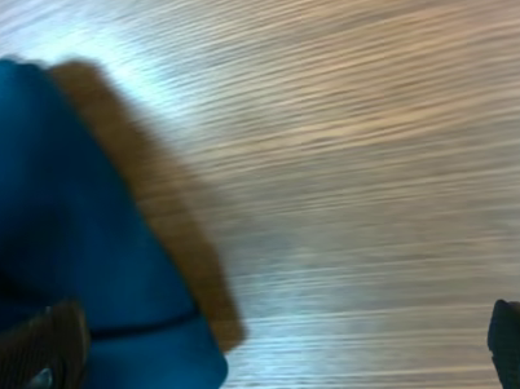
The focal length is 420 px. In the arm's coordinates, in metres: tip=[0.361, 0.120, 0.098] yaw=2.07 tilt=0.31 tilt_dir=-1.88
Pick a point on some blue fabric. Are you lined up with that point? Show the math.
Blue fabric: at (21, 235)
Where the gripper would land: (347, 193)
Offset right in the picture ≈ -0.160 m
Offset up in the picture ≈ -0.024 m
Picture right, in the arm's axes = (cos(yaw), sin(yaw)) = (cos(2.07), sin(2.07)) = (-0.479, 0.878)
Picture up, in the arm's axes = (-sin(yaw), cos(yaw)) = (-0.878, -0.479)
Move = offset right * picture right + offset up * picture up = -0.160 * (-0.479, 0.878) + (-0.024) * (-0.878, -0.479) = (0.098, -0.129) m
Target = tip + move = (0.361, 0.120) + (0.098, -0.129) = (0.459, -0.009) m
Distance to move = sqrt(0.098^2 + (-0.129)^2) = 0.162 m
Lined up (within 0.02 m)? 0.162 >= 0.02, so no
